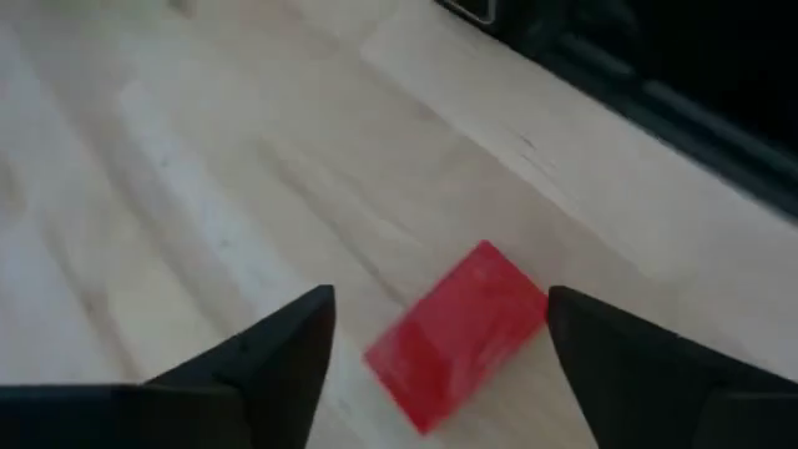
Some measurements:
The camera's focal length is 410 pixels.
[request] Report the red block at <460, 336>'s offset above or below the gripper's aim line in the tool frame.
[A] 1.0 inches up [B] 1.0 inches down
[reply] B
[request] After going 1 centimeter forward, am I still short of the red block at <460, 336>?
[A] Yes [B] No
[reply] A
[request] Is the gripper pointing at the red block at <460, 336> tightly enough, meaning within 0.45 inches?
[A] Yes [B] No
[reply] B
